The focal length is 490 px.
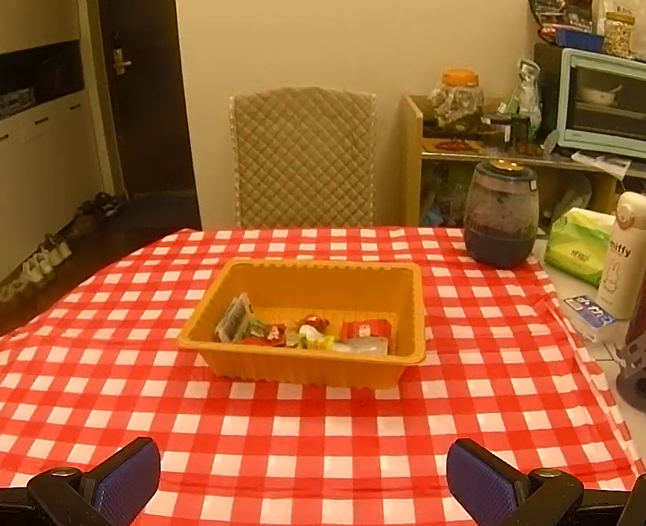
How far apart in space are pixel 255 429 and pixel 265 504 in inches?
3.99

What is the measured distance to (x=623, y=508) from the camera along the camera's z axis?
0.240 feet

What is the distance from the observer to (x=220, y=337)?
1.927ft

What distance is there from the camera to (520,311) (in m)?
0.685

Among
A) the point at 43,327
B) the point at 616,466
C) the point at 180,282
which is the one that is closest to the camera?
the point at 616,466

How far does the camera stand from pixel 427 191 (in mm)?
1511

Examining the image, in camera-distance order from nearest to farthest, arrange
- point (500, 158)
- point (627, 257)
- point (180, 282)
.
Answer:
point (627, 257)
point (180, 282)
point (500, 158)

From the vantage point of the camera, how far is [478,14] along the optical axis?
1.449 metres

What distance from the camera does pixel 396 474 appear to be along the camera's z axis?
443mm

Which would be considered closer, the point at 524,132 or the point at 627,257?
the point at 627,257

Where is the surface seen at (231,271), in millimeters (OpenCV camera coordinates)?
(-128, 10, 696)

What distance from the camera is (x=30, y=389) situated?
0.556 metres

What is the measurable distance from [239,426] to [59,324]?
37.3cm

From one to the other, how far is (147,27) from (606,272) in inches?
128.74

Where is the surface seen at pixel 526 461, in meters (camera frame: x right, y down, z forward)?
(0.208, 0.193, 0.443)

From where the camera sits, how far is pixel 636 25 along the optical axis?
1.161m

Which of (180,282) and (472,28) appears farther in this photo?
(472,28)

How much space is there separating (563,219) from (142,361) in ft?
2.324

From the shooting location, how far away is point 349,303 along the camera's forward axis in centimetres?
69.5

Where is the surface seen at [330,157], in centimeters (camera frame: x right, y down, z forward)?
(2.2, -31.8, 147.9)

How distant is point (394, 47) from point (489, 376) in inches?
50.30

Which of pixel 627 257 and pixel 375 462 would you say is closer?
pixel 375 462

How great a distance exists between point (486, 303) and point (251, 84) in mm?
1214
